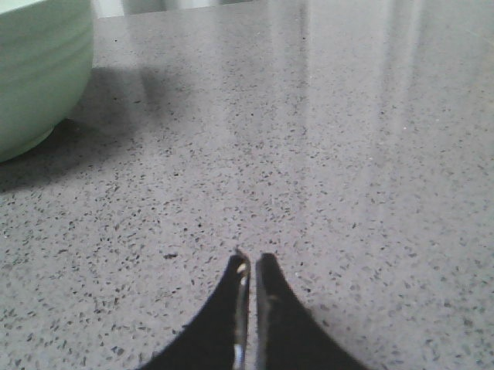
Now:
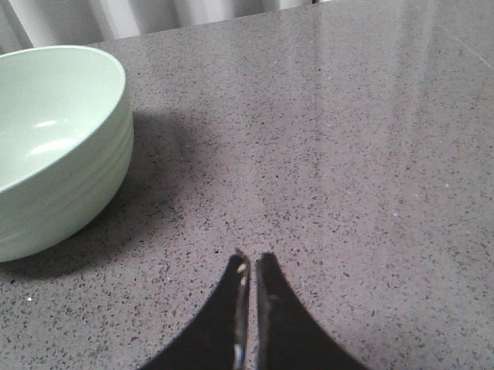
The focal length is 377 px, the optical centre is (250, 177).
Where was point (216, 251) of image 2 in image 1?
[176, 174]
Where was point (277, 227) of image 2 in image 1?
[248, 154]
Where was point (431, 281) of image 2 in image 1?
[423, 197]
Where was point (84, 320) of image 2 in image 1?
[5, 235]
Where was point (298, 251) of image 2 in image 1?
[270, 173]
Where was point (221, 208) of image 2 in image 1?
[187, 139]
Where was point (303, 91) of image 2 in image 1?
[286, 53]
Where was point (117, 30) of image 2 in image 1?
[101, 11]
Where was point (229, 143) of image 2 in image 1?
[203, 89]
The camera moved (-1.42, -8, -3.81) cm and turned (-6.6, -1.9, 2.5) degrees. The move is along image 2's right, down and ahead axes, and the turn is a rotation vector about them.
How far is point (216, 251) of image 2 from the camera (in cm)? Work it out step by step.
Match in image 1: (176, 174)
Lens distortion: small
With the camera's turn undone = (176, 174) rotated by (6.6, 1.9, -2.5) degrees = (187, 133)
Shift in y = 133 - 251 = -118 px
Pixels from centre = 133 - 177 = -44 px
Depth = (focal length * move down - pixels from centre * move ahead) / shift = (377 * (-8) - (-44) * (-3.81)) / (-118) = (-3016 - 167.64) / (-118) = -3183.64 / (-118) = 27.0 cm
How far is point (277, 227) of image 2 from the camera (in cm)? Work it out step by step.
Match in image 1: (248, 154)
Lens distortion: small
With the camera's turn undone = (248, 154) rotated by (6.6, 1.9, -2.5) degrees = (259, 110)
Shift in y = 110 - 227 = -117 px
Pixels from centre = 110 - 177 = -67 px
Depth = (focal length * move down - pixels from centre * move ahead) / shift = (377 * (-8) - (-67) * (-3.81)) / (-117) = (-3016 - 255.27) / (-117) = -3271.27 / (-117) = 28.0 cm
